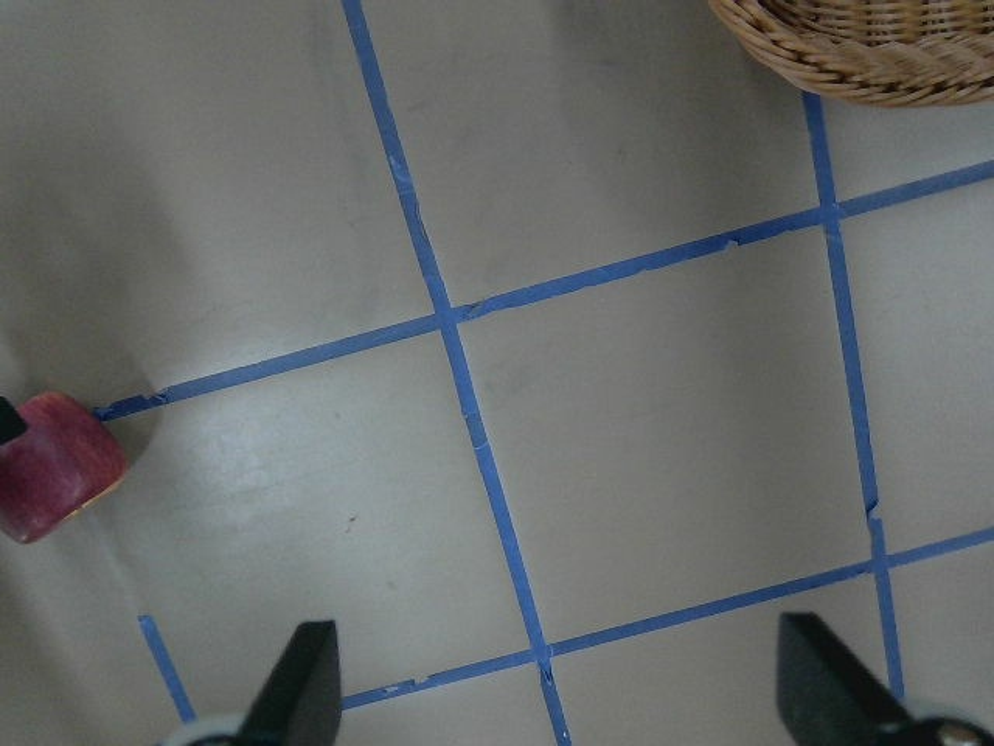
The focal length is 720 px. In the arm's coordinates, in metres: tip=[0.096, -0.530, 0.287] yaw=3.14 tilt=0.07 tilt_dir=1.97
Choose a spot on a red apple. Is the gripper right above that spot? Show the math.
Red apple: at (67, 462)
Where the gripper would land: (506, 383)
Error right in the picture ≈ -0.238 m
Error up in the picture ≈ -0.024 m
Picture right, in the arm's axes = (cos(yaw), sin(yaw)) = (cos(3.14), sin(3.14)) = (-1.000, 0.002)
Picture up, in the arm's axes = (-sin(yaw), cos(yaw)) = (-0.002, -1.000)
Move = error right × picture right + error up × picture up = -0.238 × (-1.000, 0.002) + (-0.024) × (-0.002, -1.000) = (0.238, 0.024) m
Goal = tip + move = (0.096, -0.530) + (0.238, 0.024) = (0.334, -0.506) m
Length of the move = √(0.238² + 0.024²) = 0.239 m
Lined up (within 0.02 m)? 0.239 ≥ 0.02, so no
